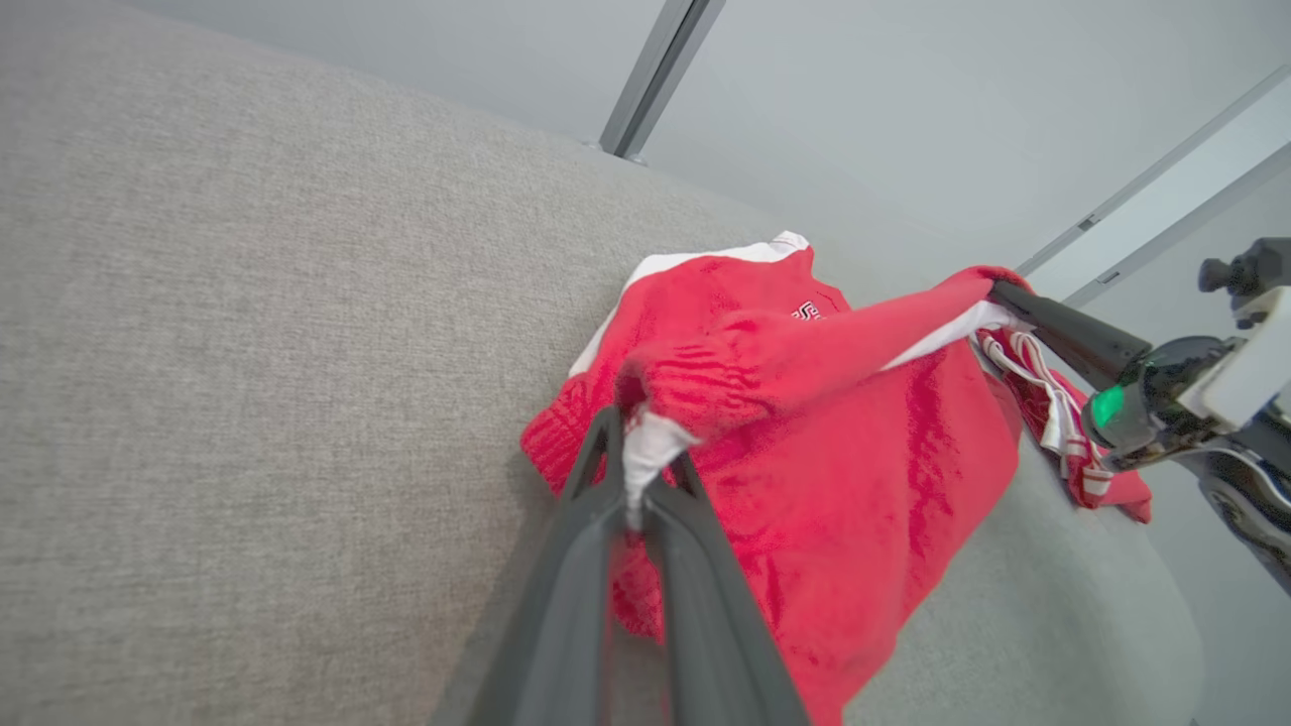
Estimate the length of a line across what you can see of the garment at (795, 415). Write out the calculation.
Actual size ≈ 17.6 cm
Opposite edges: (622, 295), (967, 535)
Apparent size = sqrt((967 - 622)^2 + (535 - 295)^2) = 420 px
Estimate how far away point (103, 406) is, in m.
0.12
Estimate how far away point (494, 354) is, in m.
0.18
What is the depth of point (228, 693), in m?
0.10
